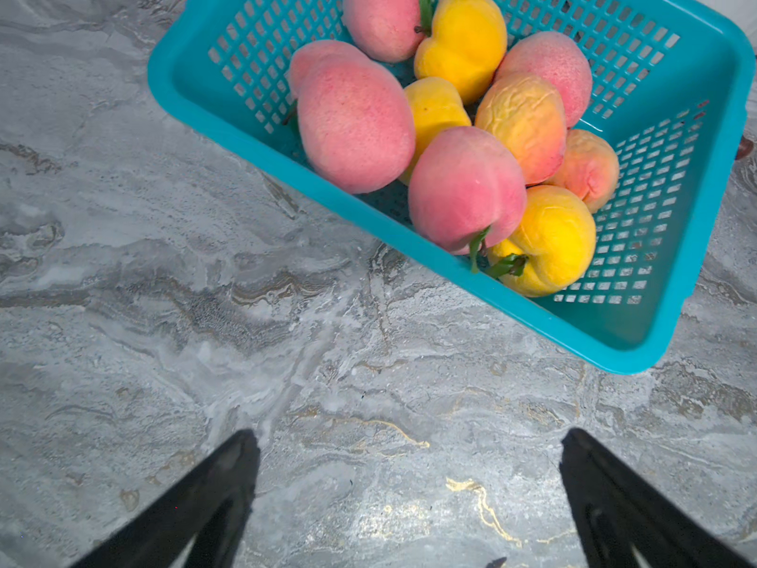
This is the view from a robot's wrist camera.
### Test item: indicate whether the teal basket at [663, 320] is located left or right of the gripper.
right

### How far forward along the gripper's pointing direction does the teal basket at [663, 320] sit relative to the gripper's fingertips (centimetres)? Round it.
around 9 centimetres

